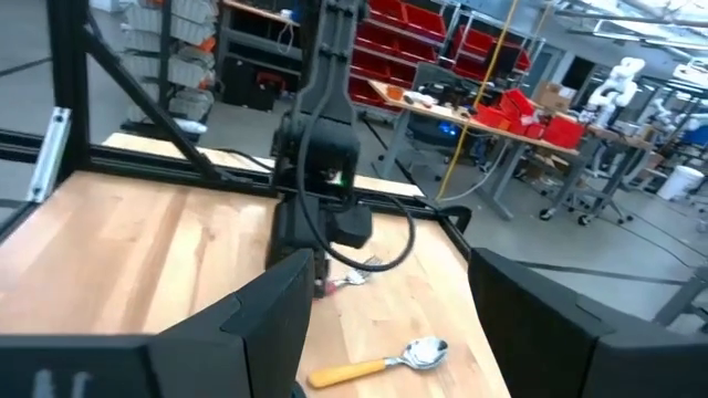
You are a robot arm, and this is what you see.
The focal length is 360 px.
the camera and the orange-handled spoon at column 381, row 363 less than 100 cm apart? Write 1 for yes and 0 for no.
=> 1
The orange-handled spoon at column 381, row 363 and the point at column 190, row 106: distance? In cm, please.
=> It's about 267.7 cm.
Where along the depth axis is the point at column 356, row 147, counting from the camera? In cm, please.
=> That's 35.0 cm.
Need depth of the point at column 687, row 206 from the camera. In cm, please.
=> The point at column 687, row 206 sits about 460.7 cm away.
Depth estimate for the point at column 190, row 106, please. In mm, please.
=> Estimated at 2627 mm.
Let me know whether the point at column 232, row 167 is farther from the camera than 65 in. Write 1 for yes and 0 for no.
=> 0
